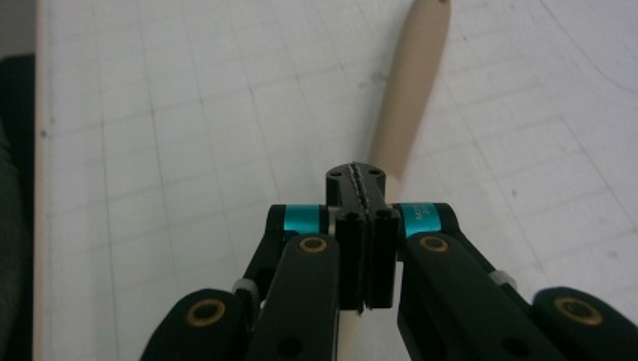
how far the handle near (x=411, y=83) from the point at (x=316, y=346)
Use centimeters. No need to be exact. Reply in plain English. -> The Euclidean distance from the handle near (x=411, y=83) to the point at (x=316, y=346) measures 14 centimeters.
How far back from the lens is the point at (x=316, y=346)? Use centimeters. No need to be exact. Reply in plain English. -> The photo places the point at (x=316, y=346) at a depth of 5 centimeters.
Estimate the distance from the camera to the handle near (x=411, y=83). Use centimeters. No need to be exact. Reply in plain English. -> From the viewpoint of this photo, the handle near (x=411, y=83) is 16 centimeters away.
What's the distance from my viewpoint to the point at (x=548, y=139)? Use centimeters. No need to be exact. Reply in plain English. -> The point at (x=548, y=139) is at a depth of 15 centimeters.
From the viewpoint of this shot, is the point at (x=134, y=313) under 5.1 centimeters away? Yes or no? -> No
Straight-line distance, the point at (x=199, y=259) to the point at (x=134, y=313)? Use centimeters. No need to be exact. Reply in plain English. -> The distance of the point at (x=199, y=259) from the point at (x=134, y=313) is about 3 centimeters.
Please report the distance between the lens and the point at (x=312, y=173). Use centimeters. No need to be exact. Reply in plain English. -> Measured from the camera, the point at (x=312, y=173) is 15 centimeters away.
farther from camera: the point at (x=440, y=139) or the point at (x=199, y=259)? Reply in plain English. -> Of the point at (x=440, y=139) and the point at (x=199, y=259), the one farther from the camera is the point at (x=440, y=139).
